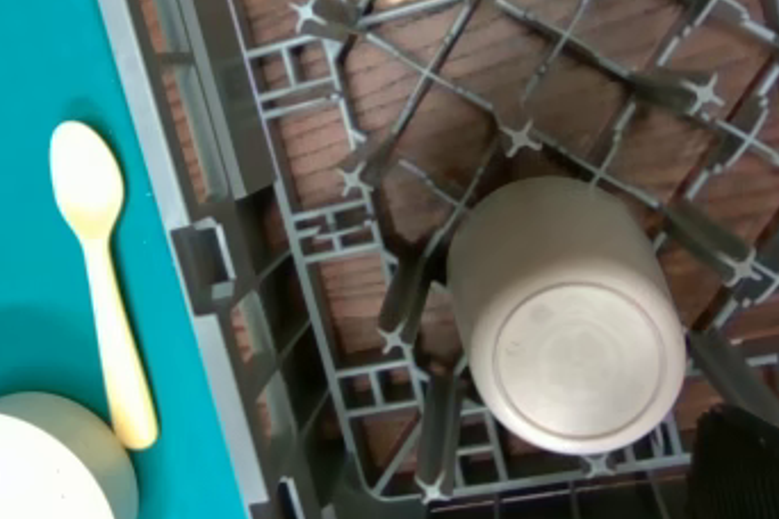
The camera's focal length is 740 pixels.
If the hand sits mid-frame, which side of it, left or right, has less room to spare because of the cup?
right
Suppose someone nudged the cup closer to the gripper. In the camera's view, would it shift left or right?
left
